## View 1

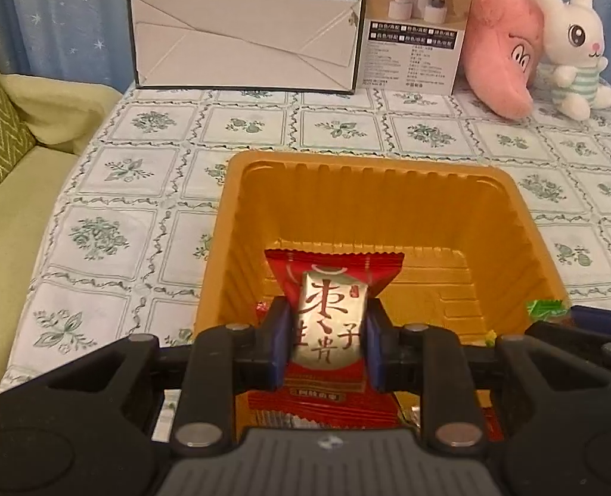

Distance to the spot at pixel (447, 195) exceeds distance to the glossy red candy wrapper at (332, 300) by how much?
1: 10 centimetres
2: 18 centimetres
2
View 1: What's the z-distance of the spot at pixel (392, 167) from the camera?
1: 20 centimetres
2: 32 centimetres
2
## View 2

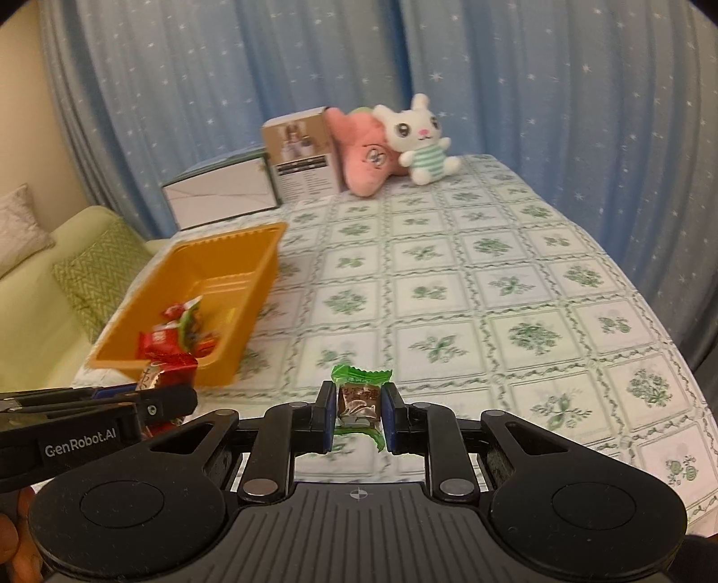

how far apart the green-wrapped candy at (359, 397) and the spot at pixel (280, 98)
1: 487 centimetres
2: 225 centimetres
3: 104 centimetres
3
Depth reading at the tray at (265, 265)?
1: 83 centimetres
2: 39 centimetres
2
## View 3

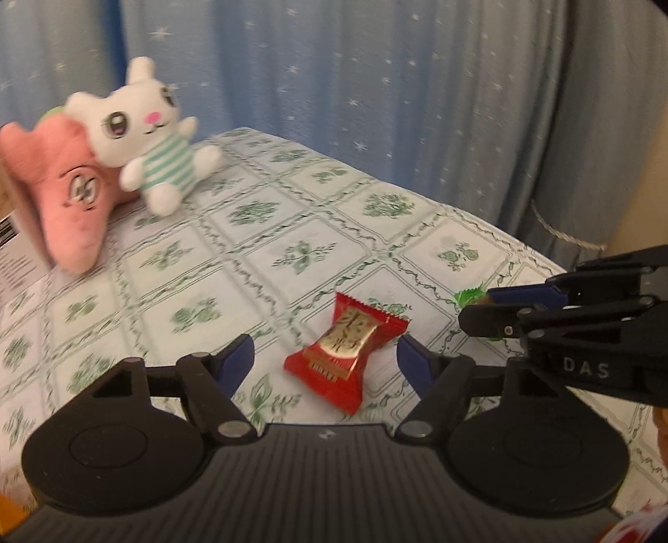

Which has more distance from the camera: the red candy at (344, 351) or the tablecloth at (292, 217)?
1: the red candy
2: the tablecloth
2
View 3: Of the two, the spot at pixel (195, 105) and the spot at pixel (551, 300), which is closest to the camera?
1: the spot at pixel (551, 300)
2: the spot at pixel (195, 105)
1
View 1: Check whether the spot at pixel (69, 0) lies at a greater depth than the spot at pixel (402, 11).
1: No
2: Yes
2
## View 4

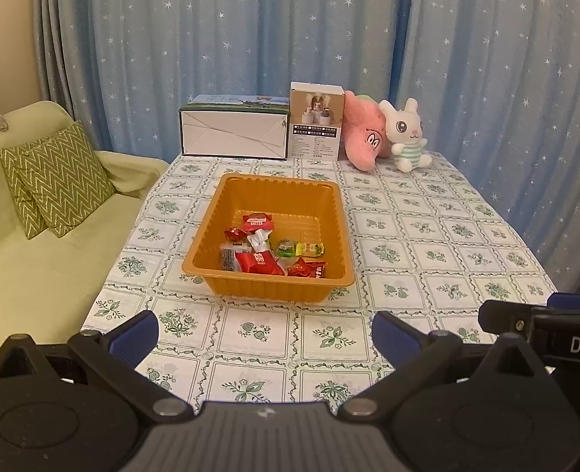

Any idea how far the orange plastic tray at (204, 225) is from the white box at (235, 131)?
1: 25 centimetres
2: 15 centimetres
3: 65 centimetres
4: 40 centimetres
4
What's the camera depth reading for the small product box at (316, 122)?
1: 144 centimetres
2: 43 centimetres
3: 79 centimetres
3
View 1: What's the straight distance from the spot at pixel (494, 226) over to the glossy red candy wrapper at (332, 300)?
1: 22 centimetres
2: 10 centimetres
1
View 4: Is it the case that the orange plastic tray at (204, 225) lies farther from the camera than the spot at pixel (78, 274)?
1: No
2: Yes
1
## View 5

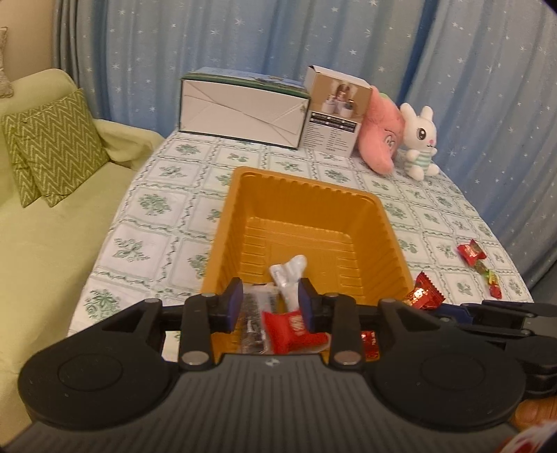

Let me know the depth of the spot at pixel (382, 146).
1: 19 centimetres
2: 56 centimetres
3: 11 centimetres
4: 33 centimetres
2
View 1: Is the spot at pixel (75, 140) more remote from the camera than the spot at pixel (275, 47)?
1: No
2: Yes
2
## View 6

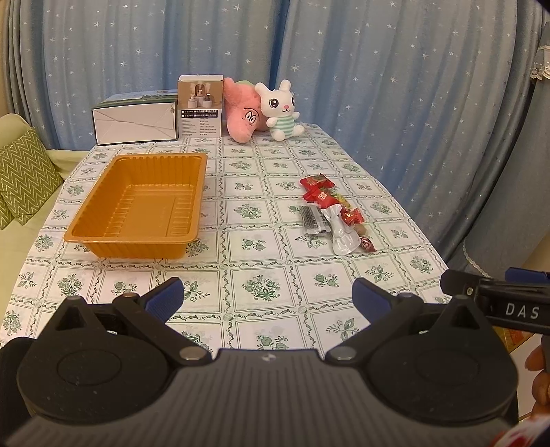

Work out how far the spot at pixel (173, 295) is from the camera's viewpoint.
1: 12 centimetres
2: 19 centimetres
1
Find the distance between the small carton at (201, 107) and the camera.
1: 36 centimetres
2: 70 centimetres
2
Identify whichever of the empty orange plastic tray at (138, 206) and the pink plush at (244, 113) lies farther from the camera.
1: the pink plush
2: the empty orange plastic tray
1
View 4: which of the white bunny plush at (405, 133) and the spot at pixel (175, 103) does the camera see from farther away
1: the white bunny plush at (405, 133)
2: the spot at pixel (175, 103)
2
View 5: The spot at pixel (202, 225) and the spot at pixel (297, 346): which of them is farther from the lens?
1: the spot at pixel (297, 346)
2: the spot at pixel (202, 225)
2
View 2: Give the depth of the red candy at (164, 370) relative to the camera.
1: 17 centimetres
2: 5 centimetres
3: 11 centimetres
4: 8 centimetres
1
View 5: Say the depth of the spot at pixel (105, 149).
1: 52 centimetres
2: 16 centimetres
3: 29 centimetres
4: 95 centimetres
4
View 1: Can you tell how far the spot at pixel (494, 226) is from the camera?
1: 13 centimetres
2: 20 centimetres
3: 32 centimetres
3
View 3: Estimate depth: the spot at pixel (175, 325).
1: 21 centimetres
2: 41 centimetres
1
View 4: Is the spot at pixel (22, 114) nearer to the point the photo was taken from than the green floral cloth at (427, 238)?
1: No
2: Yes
1
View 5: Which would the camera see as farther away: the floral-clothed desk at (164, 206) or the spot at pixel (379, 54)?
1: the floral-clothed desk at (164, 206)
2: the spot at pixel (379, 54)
2
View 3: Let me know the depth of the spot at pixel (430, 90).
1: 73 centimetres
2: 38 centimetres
1
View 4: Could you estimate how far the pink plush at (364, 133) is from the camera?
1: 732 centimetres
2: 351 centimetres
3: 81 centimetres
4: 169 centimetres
3
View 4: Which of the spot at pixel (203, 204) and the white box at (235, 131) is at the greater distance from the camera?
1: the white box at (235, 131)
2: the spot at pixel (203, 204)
1
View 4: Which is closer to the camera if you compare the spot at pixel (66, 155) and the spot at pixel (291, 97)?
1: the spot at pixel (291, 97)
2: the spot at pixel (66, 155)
1
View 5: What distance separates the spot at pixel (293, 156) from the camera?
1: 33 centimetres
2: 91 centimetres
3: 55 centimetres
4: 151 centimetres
3
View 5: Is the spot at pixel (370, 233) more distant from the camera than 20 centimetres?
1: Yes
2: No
1
